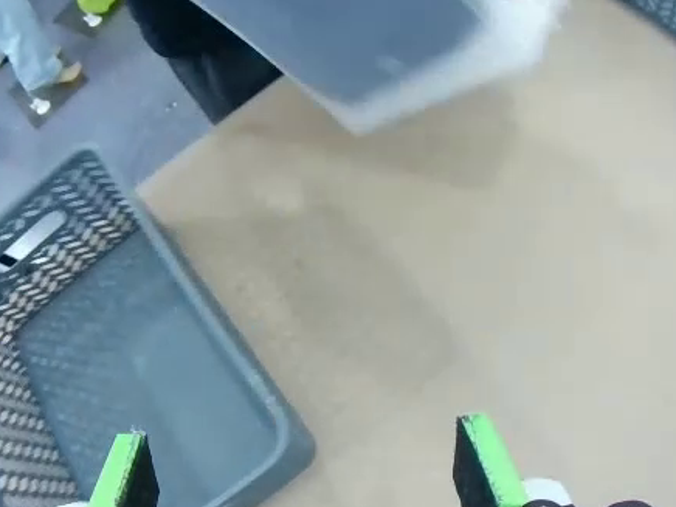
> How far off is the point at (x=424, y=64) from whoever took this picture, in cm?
36.8 cm.
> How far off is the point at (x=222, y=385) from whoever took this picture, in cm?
45.0 cm.
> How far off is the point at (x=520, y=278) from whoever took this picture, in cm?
44.0 cm.
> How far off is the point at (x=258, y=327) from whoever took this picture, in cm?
46.8 cm.
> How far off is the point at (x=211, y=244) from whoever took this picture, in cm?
51.0 cm.
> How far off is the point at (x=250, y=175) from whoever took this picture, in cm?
53.1 cm.
